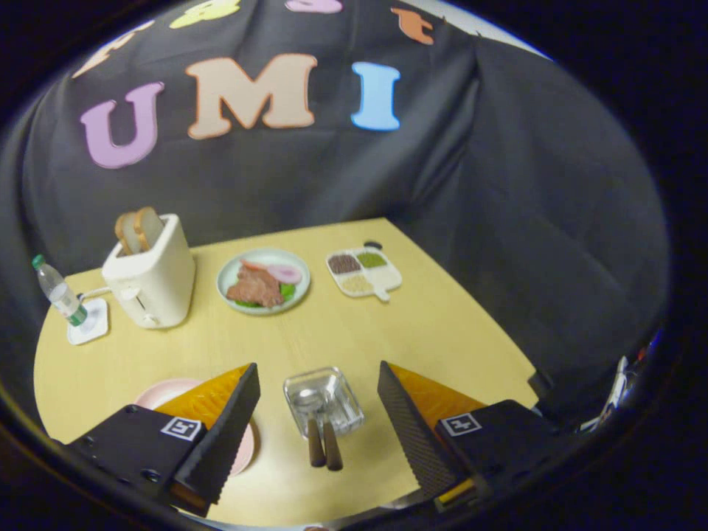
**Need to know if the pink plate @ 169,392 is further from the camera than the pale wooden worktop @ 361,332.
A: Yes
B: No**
B

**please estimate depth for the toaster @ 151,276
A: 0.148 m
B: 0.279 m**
B

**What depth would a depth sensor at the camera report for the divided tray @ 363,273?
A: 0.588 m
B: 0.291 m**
A

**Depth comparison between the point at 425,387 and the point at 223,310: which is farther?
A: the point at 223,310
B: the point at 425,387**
A

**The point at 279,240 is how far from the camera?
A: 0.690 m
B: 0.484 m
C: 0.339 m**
A

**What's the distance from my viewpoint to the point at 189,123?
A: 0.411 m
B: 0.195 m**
A

